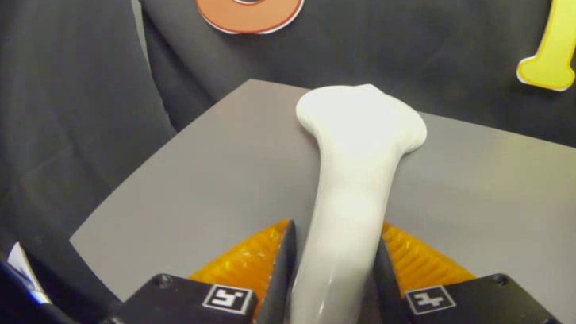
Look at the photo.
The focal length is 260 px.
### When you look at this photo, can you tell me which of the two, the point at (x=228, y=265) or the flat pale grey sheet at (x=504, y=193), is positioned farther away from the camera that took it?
the flat pale grey sheet at (x=504, y=193)

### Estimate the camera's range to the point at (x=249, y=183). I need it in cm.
15.8 cm

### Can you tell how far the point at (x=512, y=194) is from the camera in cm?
11.4 cm

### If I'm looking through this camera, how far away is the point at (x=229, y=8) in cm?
38.7 cm

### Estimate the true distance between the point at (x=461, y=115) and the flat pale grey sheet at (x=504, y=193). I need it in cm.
33.8 cm

